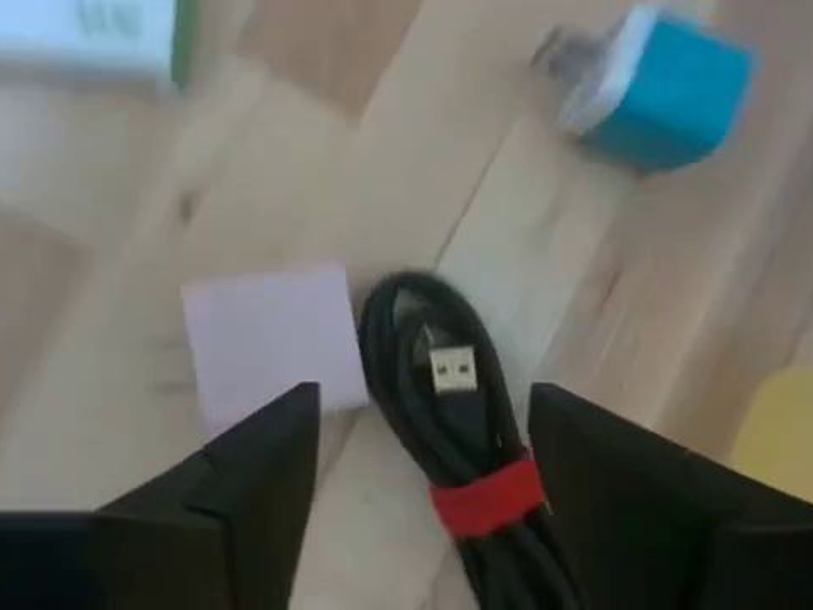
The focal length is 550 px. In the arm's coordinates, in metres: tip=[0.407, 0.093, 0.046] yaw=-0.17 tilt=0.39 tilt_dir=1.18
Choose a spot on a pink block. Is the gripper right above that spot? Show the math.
Pink block: at (273, 341)
Spot straight below the gripper: (397, 378)
Error right in the picture ≈ -0.033 m
Error up in the picture ≈ 0.012 m
Picture right, in the arm's axes = (cos(yaw), sin(yaw)) = (cos(-0.17), sin(-0.17)) = (0.986, -0.169)
Picture up, in the arm's axes = (-sin(yaw), cos(yaw)) = (0.169, 0.986)
Move = error right × picture right + error up × picture up = -0.033 × (0.986, -0.169) + 0.012 × (0.169, 0.986) = (-0.031, 0.017) m
New position = tip + move = (0.407, 0.093) + (-0.031, 0.017) = (0.376, 0.110) m
Length of the move = √((-0.031)² + 0.017²) = 0.035 m
Lined up (within 0.02 m)? 0.035 ≥ 0.02, so no
